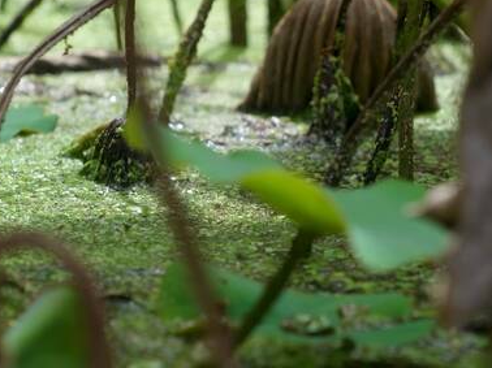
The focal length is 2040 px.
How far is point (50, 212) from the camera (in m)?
1.607
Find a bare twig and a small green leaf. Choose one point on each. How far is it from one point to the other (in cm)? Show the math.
Bare twig: pixel (387, 87), depth ≈ 135.5 cm
Small green leaf: pixel (300, 311), depth ≈ 120.1 cm
Gap in the image plane ≈ 15.0 cm
Depth gap = 135.5 - 120.1 = 15.4 cm
Total distance = √(gap in the image plane² + depth gap²) = √(15.0² + 15.4²) = 21.5 cm
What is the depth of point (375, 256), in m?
1.027
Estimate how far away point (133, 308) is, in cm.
130.3
